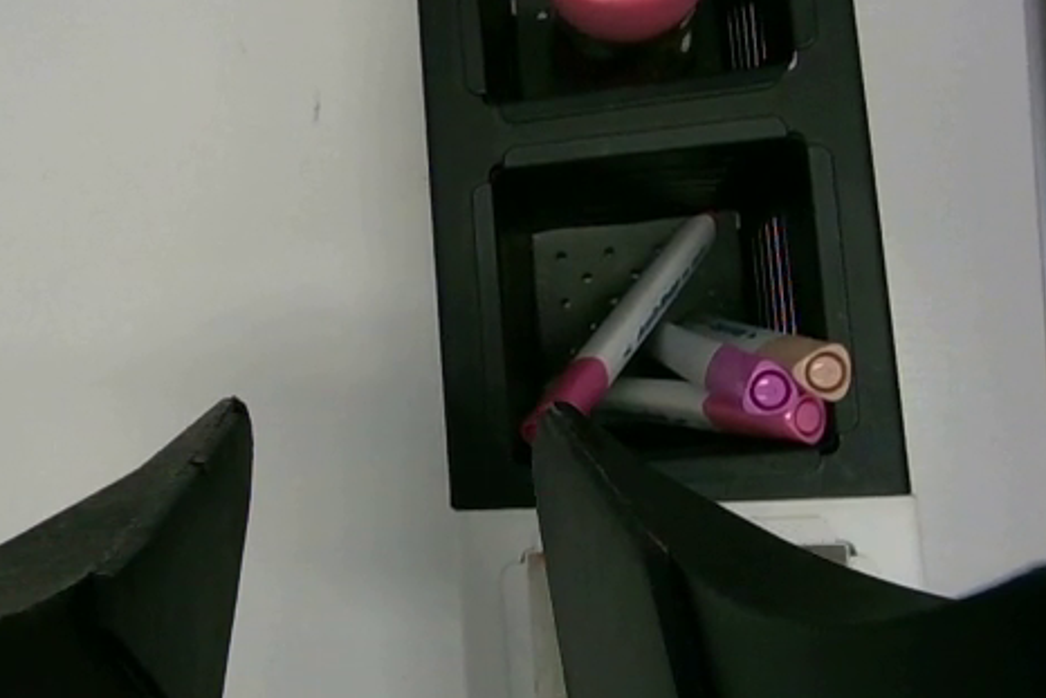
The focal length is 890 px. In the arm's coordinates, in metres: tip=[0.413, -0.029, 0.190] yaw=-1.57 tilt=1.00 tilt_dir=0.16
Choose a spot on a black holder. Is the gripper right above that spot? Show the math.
Black holder: at (643, 124)
Going straight down, the gripper lands at: (466, 412)
Offset right in the image ~ 0.045 m
Offset up in the image ~ 0.070 m
Image right, in the arm's axes = (cos(yaw), sin(yaw)) = (cos(-1.57), sin(-1.57)) = (0.001, -1.000)
Image up, in the arm's axes = (-sin(yaw), cos(yaw)) = (1.000, 0.001)
Move = offset right * image right + offset up * image up = 0.045 * (0.001, -1.000) + 0.070 * (1.000, 0.001) = (0.070, -0.045) m
Target = tip + move = (0.413, -0.029) + (0.070, -0.045) = (0.483, -0.074) m
Length of the move = sqrt(0.070**2 + (-0.045)**2) = 0.083 m
Lined up (within 0.02 m)? 0.083 >= 0.02, so no
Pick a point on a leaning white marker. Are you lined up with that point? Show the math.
Leaning white marker: at (643, 315)
Going straight down, the gripper lands at: (466, 412)
Offset right in the image ~ 0.045 m
Offset up in the image ~ 0.027 m
Image right, in the arm's axes = (cos(yaw), sin(yaw)) = (cos(-1.57), sin(-1.57)) = (0.001, -1.000)
Image up, in the arm's axes = (-sin(yaw), cos(yaw)) = (1.000, 0.001)
Move = offset right * image right + offset up * image up = 0.045 * (0.001, -1.000) + 0.027 * (1.000, 0.001) = (0.027, -0.045) m
Target = tip + move = (0.413, -0.029) + (0.027, -0.045) = (0.440, -0.074) m
Length of the move = sqrt(0.027**2 + (-0.045)**2) = 0.052 m
Lined up (within 0.02 m)? 0.052 >= 0.02, so no
